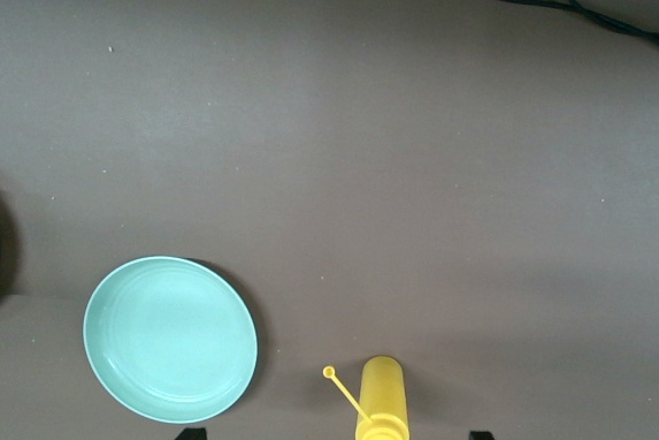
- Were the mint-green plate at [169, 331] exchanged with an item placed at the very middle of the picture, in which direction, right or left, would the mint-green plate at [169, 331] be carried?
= right
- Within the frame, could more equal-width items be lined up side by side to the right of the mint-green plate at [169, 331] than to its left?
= yes
